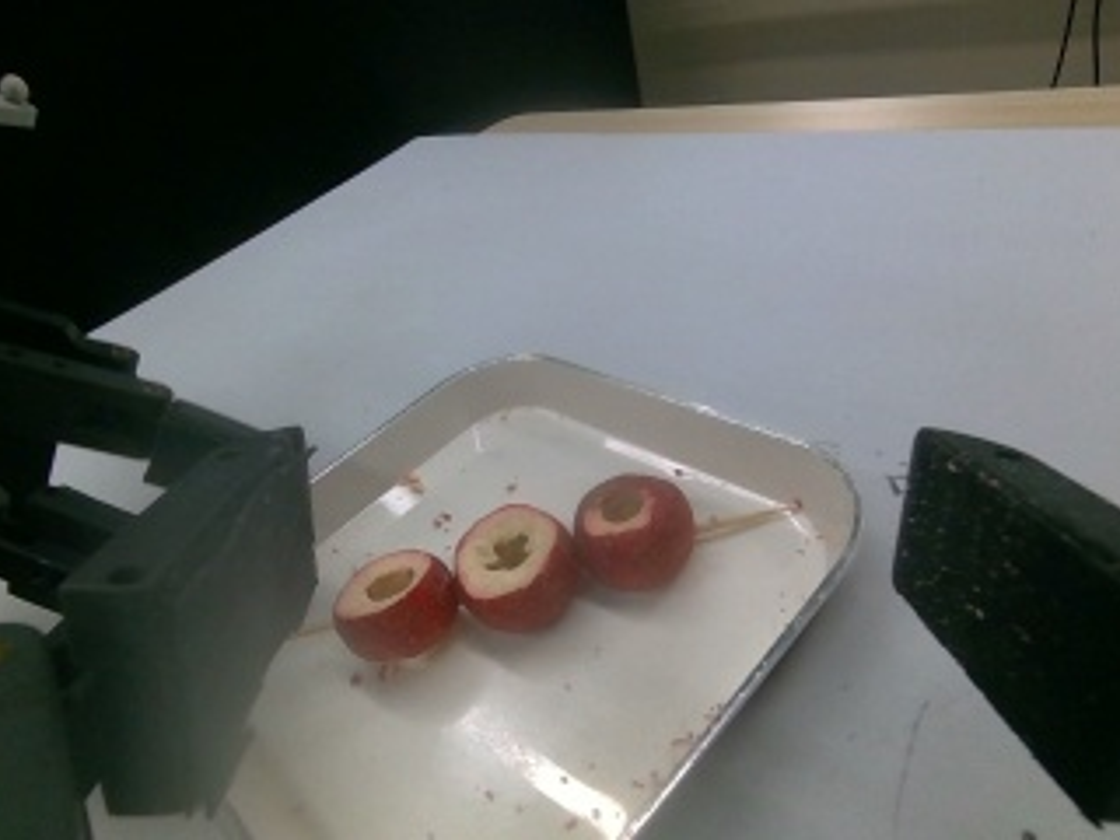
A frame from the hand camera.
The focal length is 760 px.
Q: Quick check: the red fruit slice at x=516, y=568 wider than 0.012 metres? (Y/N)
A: Y
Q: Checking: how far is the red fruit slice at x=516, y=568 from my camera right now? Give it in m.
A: 0.183 metres
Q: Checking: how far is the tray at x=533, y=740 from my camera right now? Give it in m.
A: 0.168 metres
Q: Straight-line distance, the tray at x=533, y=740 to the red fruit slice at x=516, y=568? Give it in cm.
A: 3.8 centimetres
